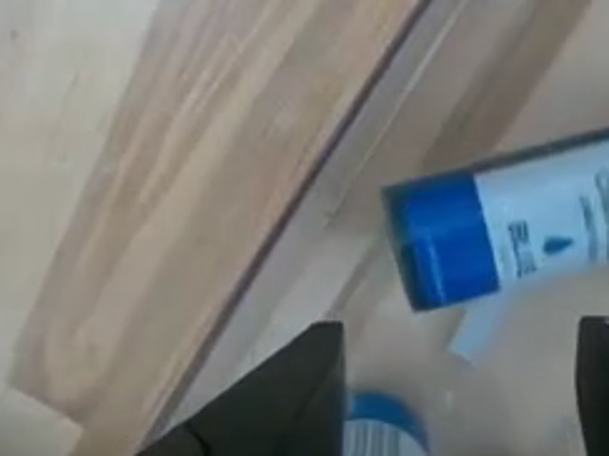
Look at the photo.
**Find the distance between the spot at <372, 362> and the camera.**
about 247 mm

**From this vantage point, how far off is the spot at <402, 419>?**
about 236 mm

**Need depth of the spot at <249, 184> from the camera.**
about 240 mm

**Does the spot at <181, 179> sit beyond the 400 mm mark from the camera?**
nope

**Depth reading at the spot at <394, 311>?**
about 243 mm

**Estimate the true distance between the spot at <324, 21> and the spot at <372, 362>.**
about 102 mm

**Find the depth of the spot at <73, 111>.**
about 241 mm

**What's the camera's distance to the spot at <324, 21>?**
about 229 mm

